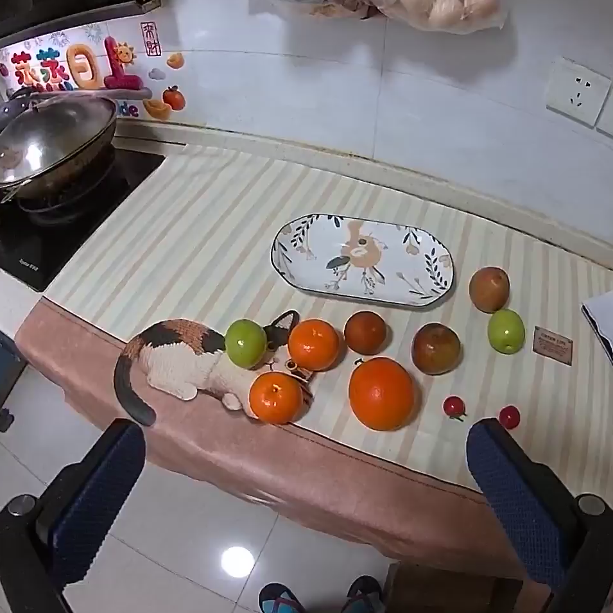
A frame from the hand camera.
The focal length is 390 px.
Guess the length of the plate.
28.1 centimetres
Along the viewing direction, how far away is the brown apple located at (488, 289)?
52.1 centimetres
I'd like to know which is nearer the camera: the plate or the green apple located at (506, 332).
The green apple
